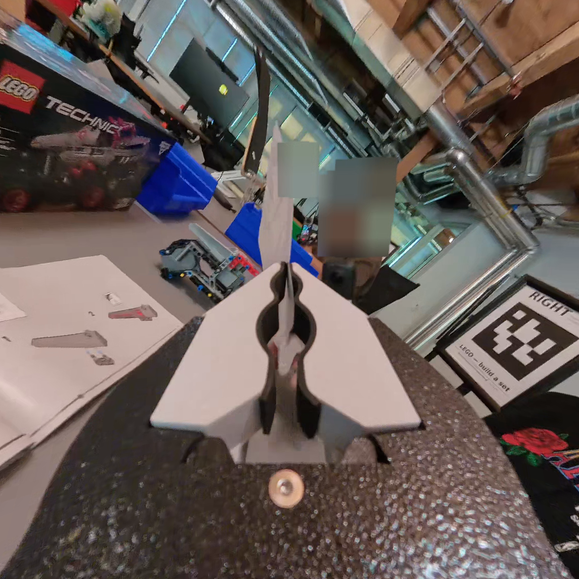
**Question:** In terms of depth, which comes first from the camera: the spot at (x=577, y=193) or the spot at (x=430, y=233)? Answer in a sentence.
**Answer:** Checking the spot at (x=577, y=193) against the spot at (x=430, y=233), the one with less depth is the spot at (x=577, y=193).

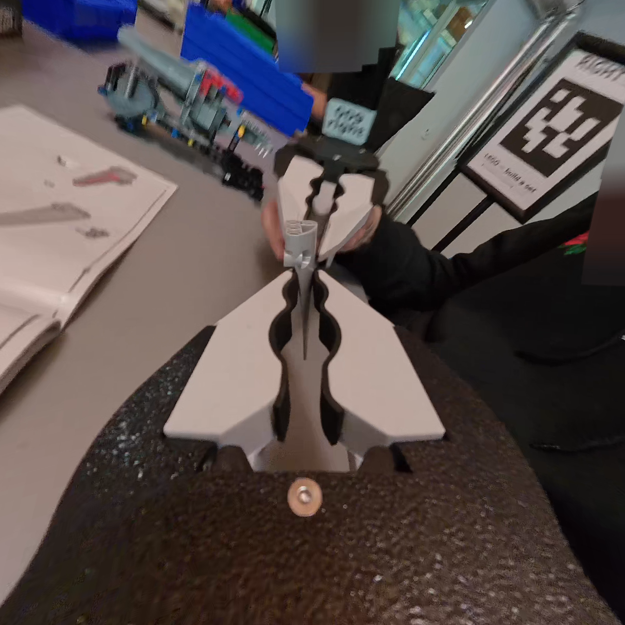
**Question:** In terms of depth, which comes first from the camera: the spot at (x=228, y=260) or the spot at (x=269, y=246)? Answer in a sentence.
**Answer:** Checking the spot at (x=228, y=260) against the spot at (x=269, y=246), the one with less depth is the spot at (x=228, y=260).

